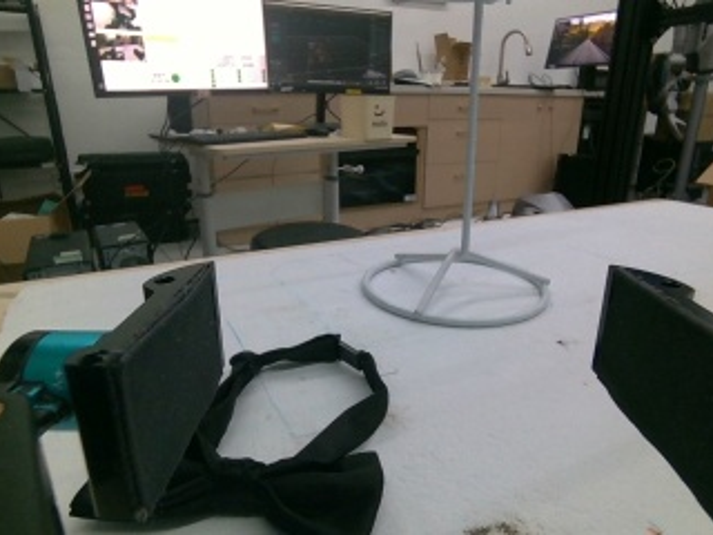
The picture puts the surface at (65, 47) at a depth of two hundred forty-eight centimetres.
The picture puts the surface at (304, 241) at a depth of one hundred twenty-four centimetres.
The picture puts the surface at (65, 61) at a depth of two hundred fifty centimetres.
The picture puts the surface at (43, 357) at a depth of seven centimetres.
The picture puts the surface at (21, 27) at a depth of two hundred thirty-eight centimetres.
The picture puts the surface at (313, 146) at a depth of one hundred fifty-one centimetres.
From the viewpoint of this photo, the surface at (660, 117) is three hundred forty-one centimetres away.
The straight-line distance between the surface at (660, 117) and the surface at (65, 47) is three hundred eighty centimetres.
